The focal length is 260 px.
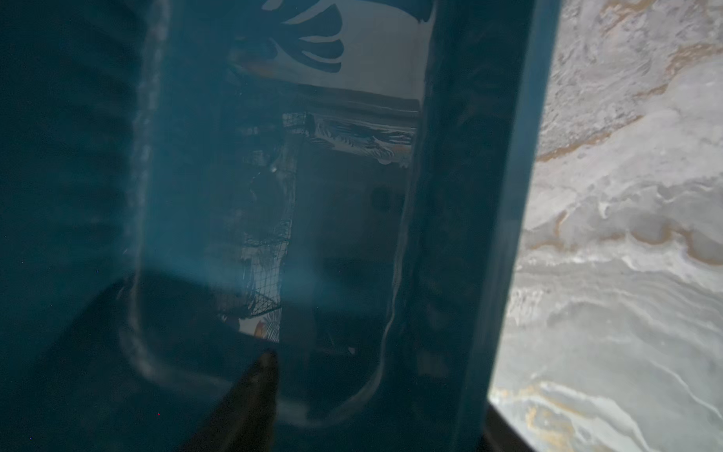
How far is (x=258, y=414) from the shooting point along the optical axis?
0.082m

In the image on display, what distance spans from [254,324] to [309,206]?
0.062 m

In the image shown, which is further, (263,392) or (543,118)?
(543,118)

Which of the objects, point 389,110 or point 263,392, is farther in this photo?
point 389,110

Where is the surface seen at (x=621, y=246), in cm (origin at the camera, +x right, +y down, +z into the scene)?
(11.3, 0.8, 11.8)

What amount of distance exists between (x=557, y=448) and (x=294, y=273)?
0.142 meters

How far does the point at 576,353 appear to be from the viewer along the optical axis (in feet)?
0.403

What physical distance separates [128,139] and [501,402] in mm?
212

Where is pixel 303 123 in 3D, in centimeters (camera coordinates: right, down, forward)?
(-2.7, -4.5, 12.0)

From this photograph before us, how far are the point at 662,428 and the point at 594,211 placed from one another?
0.307ft

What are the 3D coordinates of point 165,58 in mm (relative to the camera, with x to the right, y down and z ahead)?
(-95, -76, 122)

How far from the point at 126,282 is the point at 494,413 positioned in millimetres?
168

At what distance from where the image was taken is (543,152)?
0.118m

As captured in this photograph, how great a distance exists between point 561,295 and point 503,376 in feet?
0.143

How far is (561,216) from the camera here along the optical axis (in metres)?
0.119

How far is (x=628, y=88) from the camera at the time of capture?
11.3 centimetres

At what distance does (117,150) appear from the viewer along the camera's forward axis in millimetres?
120

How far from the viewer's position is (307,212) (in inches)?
4.90

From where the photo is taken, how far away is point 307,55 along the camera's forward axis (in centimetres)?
11.7

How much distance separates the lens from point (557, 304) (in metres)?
0.122
